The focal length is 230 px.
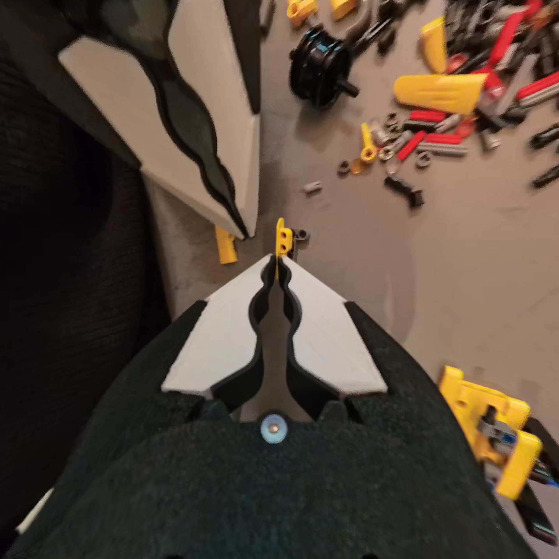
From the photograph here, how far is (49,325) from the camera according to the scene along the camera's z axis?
0.507ft

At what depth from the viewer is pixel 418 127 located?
12.6 centimetres

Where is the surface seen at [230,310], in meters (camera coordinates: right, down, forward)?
(-0.019, 0.012, 0.091)

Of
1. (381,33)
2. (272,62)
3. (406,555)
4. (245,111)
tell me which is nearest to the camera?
(406,555)

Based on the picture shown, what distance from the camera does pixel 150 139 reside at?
10.3cm

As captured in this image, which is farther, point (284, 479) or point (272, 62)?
point (272, 62)

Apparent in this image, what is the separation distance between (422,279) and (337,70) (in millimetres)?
125

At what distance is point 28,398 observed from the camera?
0.147 meters

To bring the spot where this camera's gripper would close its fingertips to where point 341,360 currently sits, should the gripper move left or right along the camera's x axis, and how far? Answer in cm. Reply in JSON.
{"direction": "right", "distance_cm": 1.9}

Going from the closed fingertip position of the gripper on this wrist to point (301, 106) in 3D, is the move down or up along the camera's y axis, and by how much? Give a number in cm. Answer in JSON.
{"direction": "up", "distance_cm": 9.7}

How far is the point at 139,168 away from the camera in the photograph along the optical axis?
0.360 feet

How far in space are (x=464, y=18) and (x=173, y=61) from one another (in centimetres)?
13.4

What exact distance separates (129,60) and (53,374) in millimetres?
186

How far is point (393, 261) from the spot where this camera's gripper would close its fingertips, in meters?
0.072

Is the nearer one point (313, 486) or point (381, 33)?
point (313, 486)

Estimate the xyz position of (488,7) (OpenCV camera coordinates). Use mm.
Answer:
(93, -121, 105)

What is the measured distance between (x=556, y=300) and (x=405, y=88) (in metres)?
0.133

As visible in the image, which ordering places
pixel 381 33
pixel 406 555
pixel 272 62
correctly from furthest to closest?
1. pixel 272 62
2. pixel 381 33
3. pixel 406 555

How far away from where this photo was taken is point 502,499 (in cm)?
14.6

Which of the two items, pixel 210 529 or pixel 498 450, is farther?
pixel 498 450

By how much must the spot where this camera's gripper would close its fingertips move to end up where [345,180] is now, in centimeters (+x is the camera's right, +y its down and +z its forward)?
(4.2, -4.8, -0.4)

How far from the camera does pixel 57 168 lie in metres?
0.166

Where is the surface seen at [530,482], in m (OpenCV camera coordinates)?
(0.148, 0.120, 0.139)

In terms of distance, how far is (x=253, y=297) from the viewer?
98mm

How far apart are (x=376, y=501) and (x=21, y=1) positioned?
16.7 cm

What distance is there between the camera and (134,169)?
217 mm

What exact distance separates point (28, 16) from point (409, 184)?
0.168 meters
